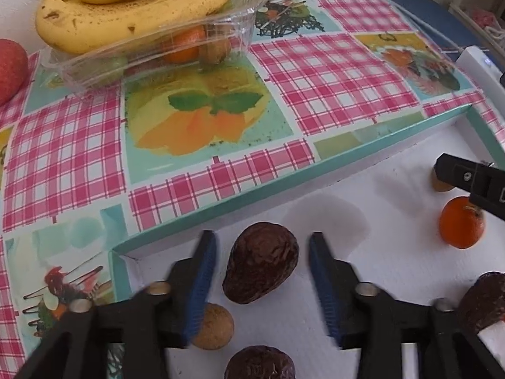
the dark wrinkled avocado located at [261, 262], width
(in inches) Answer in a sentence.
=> The breadth of the dark wrinkled avocado located at [261, 262] is about 1.2 inches.
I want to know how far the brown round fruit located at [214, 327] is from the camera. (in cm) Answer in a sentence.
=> In this image, the depth of the brown round fruit located at [214, 327] is roughly 10.5 centimeters.
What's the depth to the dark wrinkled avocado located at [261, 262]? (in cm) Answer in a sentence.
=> The dark wrinkled avocado located at [261, 262] sits 11.2 centimeters from the camera.
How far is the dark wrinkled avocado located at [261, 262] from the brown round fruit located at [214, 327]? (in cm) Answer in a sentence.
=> The brown round fruit located at [214, 327] lies at a distance from the dark wrinkled avocado located at [261, 262] of about 3.9 centimeters.
